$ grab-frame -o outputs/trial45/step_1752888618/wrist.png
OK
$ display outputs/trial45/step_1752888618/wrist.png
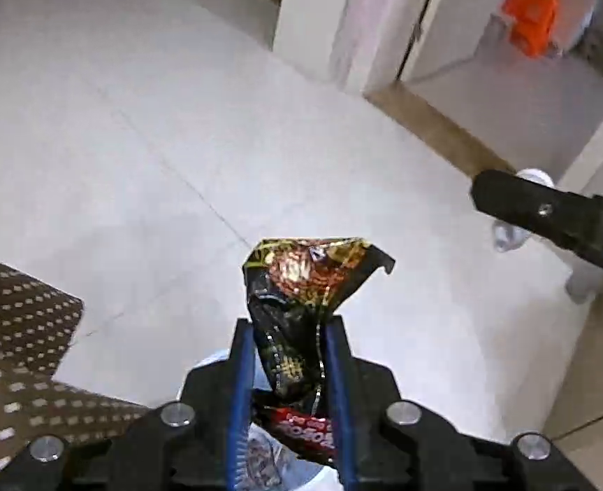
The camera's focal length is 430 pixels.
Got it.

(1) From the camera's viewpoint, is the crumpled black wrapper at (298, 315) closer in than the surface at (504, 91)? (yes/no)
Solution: yes
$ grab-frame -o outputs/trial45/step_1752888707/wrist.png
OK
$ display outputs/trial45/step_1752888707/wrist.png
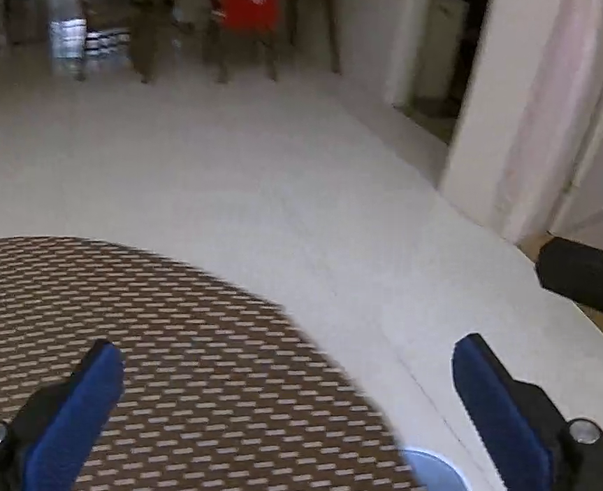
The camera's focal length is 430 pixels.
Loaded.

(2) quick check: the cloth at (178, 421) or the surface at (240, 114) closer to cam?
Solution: the cloth at (178, 421)
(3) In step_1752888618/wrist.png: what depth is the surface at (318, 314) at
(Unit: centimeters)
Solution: 12.6 cm
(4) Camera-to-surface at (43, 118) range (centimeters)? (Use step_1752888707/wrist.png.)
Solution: 209.5 cm
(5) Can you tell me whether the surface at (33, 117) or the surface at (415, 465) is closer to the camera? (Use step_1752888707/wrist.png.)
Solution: the surface at (415, 465)
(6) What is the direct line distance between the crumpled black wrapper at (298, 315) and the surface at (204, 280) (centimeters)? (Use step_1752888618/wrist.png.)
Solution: 90.5 cm
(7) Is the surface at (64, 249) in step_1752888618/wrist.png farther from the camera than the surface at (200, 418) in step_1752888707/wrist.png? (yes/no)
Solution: yes
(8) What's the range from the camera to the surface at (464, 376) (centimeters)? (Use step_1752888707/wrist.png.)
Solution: 10.6 cm
